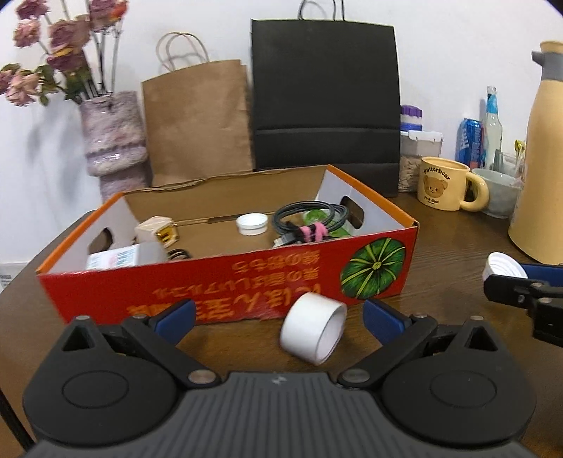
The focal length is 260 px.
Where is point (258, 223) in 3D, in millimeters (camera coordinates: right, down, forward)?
(-27, -15, 335)

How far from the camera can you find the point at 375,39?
1.073 feet

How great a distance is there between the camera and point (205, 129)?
1.385 feet

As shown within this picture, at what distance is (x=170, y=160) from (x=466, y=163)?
0.664 metres

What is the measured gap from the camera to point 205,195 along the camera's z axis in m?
0.369

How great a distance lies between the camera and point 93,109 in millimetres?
329

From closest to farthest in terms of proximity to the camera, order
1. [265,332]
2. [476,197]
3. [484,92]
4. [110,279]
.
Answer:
[110,279], [265,332], [476,197], [484,92]

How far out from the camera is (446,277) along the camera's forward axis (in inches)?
9.11

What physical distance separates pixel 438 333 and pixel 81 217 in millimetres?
649

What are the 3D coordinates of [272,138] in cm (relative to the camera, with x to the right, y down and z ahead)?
(-1.2, -15.4, 39.9)

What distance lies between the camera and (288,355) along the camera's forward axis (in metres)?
0.172

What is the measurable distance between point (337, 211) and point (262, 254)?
0.506 feet

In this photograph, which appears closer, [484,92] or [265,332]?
[265,332]

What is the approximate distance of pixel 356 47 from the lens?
336 mm

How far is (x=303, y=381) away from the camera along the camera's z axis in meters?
0.056

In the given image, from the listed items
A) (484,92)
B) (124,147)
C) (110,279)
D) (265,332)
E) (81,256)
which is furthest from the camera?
(484,92)

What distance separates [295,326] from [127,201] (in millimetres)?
327

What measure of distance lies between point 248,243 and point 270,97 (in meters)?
0.233

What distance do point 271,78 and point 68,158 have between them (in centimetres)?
52.5

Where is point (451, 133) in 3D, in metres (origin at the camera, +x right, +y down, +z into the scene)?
(0.422, -0.251, 0.513)

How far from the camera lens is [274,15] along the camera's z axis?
0.386 metres

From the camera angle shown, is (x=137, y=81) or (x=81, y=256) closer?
(x=81, y=256)

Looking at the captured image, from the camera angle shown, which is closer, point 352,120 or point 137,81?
point 352,120
